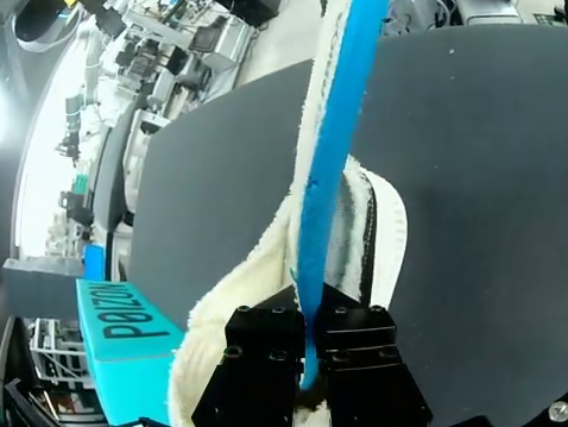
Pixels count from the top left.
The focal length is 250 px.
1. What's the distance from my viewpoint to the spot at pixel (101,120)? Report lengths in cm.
About 332.6 centimetres
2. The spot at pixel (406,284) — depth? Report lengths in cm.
About 15.1 centimetres
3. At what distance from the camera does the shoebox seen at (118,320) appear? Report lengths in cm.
About 30.7 centimetres
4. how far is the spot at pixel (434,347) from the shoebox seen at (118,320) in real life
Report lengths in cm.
About 41.1 centimetres
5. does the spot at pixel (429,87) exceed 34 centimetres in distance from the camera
No
